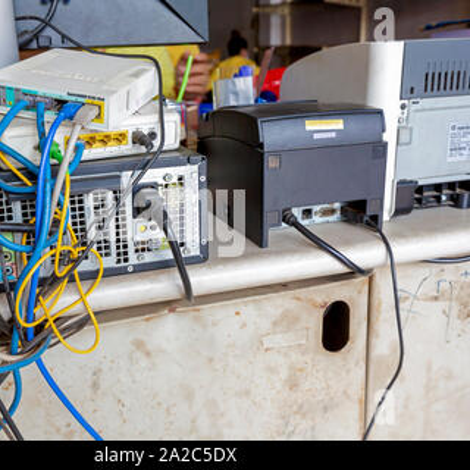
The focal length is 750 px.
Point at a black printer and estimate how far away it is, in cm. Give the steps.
Pixel: (294, 163)
Endpoints: (207, 165), (385, 162)
Size in pixels = sqrt((385 - 207)^2 + (165 - 162)^2) = 178 px
Actual size: about 19.0 cm
Distance = focal length * actual size / size in pixels = 750 * 19.0 / 178 = 80.1 cm
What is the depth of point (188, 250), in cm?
76.7
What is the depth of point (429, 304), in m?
0.888
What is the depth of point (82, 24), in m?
0.876
